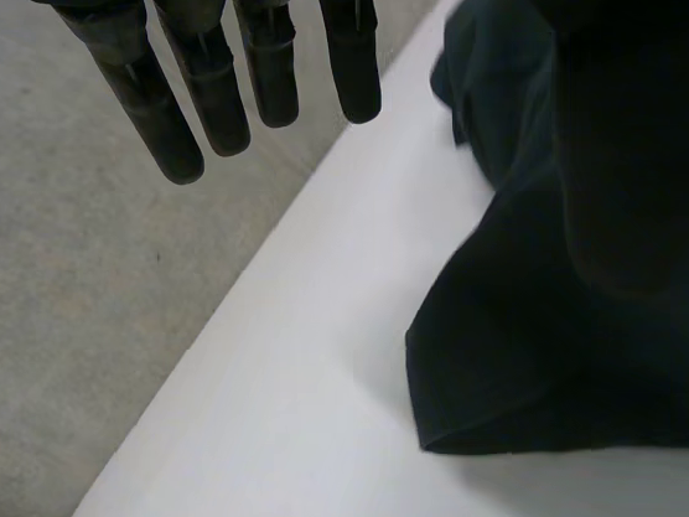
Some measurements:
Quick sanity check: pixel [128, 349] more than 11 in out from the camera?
Yes.
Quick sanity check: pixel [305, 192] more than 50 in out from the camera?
No.
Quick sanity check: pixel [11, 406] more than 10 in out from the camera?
Yes.
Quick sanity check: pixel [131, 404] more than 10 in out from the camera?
Yes.
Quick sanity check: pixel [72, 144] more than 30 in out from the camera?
No.
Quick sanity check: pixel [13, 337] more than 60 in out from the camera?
No.
